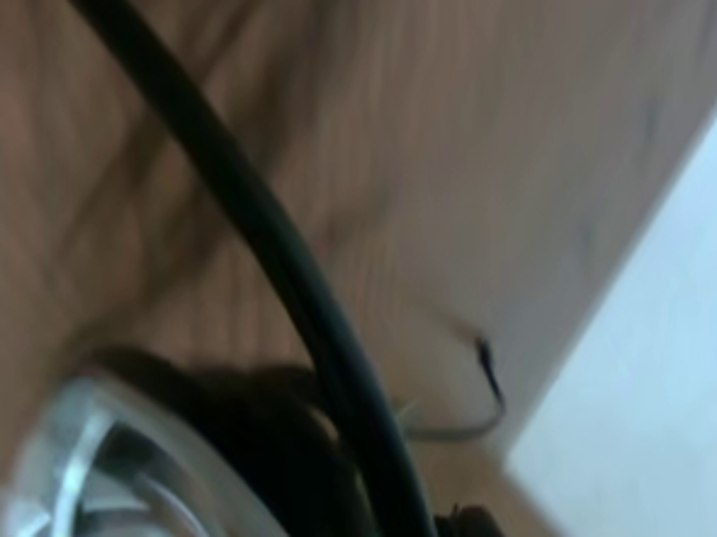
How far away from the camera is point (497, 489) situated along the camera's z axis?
1.049 m

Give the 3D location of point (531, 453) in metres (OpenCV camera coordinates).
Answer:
(0.216, 0.231, 0.974)

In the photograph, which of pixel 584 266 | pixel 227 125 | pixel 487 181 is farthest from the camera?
pixel 584 266

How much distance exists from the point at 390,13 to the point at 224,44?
0.048m

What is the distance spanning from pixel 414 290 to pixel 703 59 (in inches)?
7.03

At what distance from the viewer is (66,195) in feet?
0.587

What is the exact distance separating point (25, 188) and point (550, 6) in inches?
6.39

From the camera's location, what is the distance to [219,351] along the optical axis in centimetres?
28.2

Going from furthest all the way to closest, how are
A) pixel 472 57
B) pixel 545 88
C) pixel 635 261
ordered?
pixel 635 261, pixel 545 88, pixel 472 57

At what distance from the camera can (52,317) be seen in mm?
209

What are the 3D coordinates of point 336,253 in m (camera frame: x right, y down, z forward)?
(-0.007, -0.005, 0.284)

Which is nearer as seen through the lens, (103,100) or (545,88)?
(103,100)

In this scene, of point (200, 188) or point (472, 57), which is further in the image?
point (472, 57)

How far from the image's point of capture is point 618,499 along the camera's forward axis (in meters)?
0.839

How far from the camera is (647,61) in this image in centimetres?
32.7

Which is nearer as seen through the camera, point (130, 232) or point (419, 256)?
point (130, 232)

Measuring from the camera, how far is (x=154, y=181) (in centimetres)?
19.3

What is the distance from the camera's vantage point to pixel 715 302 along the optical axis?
0.549m

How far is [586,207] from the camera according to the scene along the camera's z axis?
429 mm

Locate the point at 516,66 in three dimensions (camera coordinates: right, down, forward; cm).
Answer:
(5.3, -6.7, 26.0)

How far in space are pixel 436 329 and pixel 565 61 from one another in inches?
7.18

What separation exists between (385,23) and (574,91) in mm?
129
